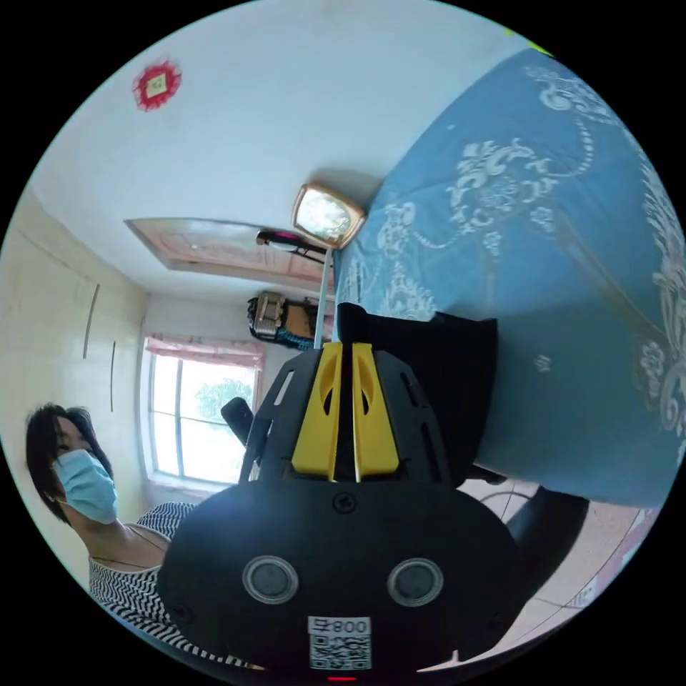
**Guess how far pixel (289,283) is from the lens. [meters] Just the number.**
3.142

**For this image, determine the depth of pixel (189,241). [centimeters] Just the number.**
187.2

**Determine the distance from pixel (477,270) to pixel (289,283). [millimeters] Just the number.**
3092

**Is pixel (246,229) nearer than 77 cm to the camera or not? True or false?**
false

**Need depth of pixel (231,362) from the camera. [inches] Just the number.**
159.7

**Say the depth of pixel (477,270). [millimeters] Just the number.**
470

